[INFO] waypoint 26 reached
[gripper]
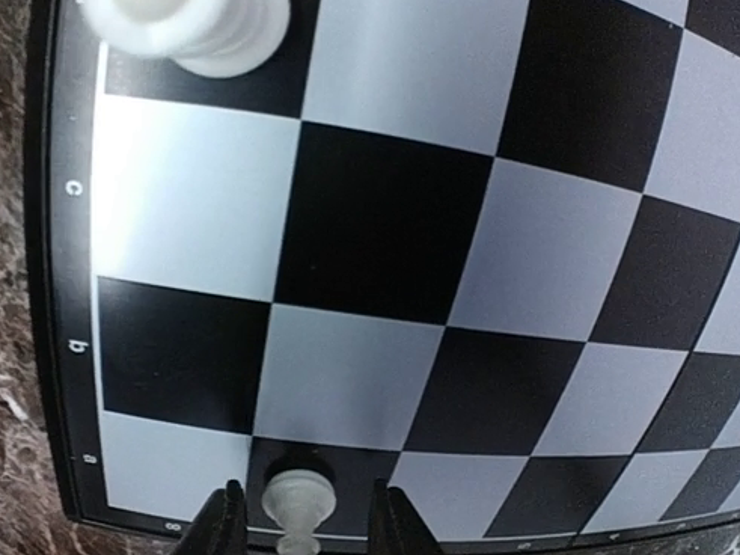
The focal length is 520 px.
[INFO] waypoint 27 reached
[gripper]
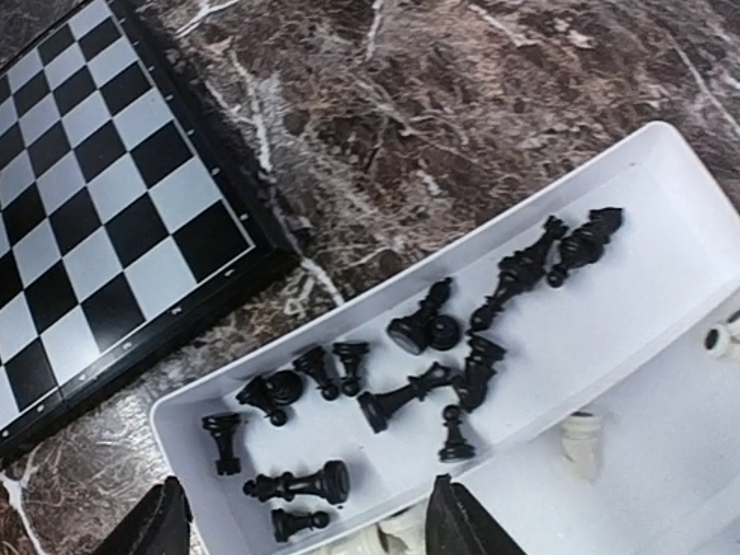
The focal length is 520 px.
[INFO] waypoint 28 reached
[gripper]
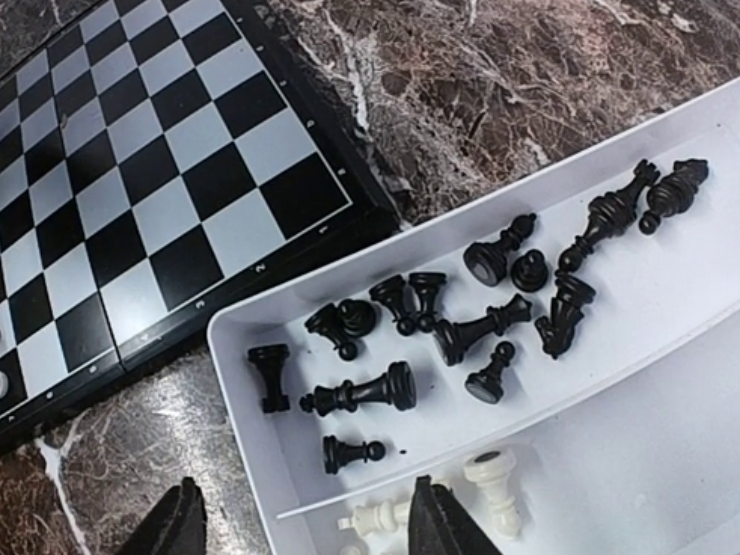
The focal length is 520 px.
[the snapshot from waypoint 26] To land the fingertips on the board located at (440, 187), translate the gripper two centimetres right, six centimetres up and one centimetre forward.
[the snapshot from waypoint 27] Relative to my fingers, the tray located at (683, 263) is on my right.
